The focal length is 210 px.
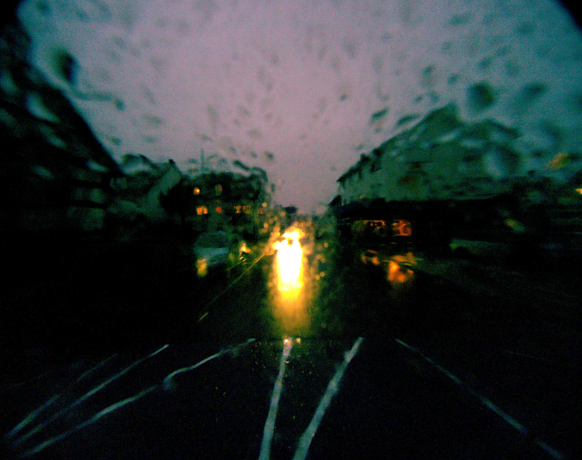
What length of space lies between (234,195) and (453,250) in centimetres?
2907

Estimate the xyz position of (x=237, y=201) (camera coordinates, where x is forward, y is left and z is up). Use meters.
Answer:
(32.66, 8.42, 4.46)

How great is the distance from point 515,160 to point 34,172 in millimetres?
29997

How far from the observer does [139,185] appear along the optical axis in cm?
3145

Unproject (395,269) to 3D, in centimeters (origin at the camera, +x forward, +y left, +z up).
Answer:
(2057, -1021, -386)

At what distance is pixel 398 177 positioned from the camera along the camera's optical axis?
806 inches

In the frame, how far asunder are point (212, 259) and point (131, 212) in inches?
1313

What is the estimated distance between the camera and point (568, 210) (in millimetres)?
23535

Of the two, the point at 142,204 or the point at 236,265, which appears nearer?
the point at 236,265

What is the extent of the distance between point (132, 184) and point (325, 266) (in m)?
35.1

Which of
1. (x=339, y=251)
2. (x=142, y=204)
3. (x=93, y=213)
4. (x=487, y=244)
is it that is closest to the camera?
(x=93, y=213)

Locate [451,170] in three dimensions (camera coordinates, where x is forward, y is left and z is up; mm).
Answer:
(19763, -15016, 5560)

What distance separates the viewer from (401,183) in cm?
2045

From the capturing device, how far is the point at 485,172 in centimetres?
1936

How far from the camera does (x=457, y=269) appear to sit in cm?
749

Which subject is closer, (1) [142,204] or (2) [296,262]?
(2) [296,262]

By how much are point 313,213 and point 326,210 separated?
24.0ft

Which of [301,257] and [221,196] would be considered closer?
[301,257]

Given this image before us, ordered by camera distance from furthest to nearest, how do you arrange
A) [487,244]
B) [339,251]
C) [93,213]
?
[339,251]
[487,244]
[93,213]

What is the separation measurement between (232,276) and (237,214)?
2604 cm

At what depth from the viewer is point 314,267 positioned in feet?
29.6

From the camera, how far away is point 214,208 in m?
33.4

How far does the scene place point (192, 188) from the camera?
29.7 metres
